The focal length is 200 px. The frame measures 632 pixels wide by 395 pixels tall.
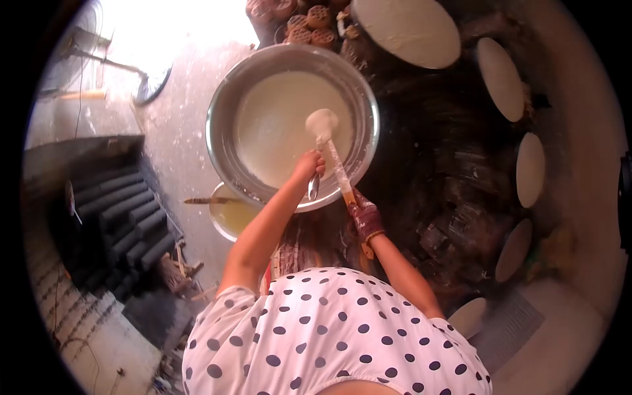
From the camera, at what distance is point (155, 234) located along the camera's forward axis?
50.52 inches

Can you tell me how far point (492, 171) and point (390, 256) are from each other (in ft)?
2.78

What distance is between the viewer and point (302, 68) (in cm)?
62.6

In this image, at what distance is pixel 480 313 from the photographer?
809 mm

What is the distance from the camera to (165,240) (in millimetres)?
1383

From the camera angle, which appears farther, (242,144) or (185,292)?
(185,292)

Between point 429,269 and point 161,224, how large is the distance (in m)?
2.15

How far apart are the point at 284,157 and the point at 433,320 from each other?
2.359 ft

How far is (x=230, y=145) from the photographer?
2.173 ft

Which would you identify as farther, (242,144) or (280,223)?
(242,144)

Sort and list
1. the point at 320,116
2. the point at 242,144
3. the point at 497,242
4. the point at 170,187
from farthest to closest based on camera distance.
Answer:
1. the point at 170,187
2. the point at 497,242
3. the point at 242,144
4. the point at 320,116

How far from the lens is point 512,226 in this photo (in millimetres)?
716

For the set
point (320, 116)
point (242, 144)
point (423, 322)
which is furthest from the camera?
point (242, 144)

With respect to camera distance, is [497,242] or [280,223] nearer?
[280,223]

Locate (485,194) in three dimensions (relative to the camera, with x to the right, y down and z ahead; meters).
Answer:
(0.922, -0.049, 0.910)

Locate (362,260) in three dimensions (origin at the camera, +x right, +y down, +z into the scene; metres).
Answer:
(0.143, 0.233, 0.781)

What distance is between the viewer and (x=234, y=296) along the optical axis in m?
0.26

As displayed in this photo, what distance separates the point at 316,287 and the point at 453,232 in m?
1.15

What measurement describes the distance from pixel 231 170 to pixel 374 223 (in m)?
0.49

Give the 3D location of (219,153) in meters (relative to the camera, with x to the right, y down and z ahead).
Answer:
(-0.365, -0.165, 0.598)

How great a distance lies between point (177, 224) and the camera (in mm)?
1441

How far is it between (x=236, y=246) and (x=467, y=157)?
119.0 centimetres

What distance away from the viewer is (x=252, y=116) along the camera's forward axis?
67.3 centimetres
